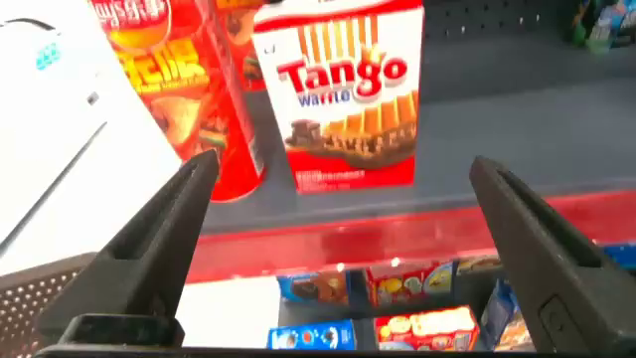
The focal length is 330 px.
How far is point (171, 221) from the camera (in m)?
0.090
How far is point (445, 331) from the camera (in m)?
0.463
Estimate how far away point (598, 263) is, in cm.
7.9
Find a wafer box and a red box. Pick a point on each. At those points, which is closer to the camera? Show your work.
Wafer box: at (339, 48), depth ≈ 18.6 cm
Red box: at (442, 329), depth ≈ 46.6 cm
Comparison: 18.6 < 46.6
Closer to the camera: wafer box
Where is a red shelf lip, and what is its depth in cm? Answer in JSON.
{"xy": [442, 234], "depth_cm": 24.0}
